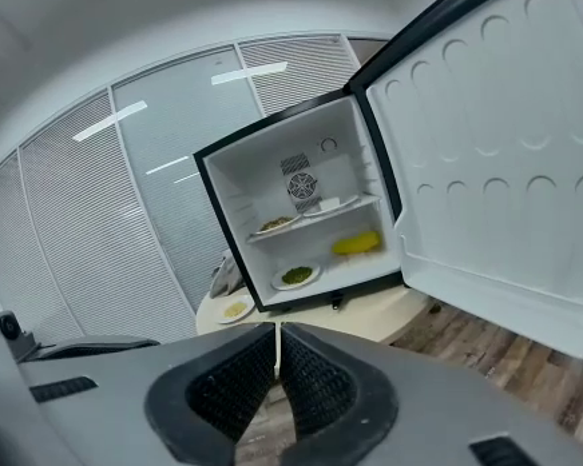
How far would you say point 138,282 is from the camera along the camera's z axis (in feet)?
4.321

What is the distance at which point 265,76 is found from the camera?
1.411 meters

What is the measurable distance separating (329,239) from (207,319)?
1.638 ft

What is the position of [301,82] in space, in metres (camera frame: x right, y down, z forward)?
(0.103, -1.305, 1.499)

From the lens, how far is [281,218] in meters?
0.558

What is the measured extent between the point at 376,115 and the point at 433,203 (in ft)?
0.590

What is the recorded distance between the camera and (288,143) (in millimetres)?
584

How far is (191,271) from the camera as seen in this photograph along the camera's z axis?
141.7cm

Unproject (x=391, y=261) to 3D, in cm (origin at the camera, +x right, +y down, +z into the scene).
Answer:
(25.5, 7.2, 49.2)

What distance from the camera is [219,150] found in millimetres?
430

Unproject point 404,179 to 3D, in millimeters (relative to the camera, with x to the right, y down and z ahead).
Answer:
(203, -94, 332)

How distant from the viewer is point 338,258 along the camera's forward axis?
0.623 meters

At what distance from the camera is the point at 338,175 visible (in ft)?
2.000

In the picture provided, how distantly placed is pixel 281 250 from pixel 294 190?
8.29 inches

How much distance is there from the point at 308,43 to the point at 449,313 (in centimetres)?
245.1

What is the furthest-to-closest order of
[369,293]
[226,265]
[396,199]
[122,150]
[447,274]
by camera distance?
[122,150]
[226,265]
[369,293]
[396,199]
[447,274]

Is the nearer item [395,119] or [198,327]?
[395,119]

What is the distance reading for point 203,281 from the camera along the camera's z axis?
144.8cm

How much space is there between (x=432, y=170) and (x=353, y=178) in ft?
1.104

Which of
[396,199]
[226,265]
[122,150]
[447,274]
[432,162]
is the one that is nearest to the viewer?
[432,162]

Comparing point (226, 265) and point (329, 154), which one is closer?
point (329, 154)

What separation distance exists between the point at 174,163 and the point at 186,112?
41.4cm
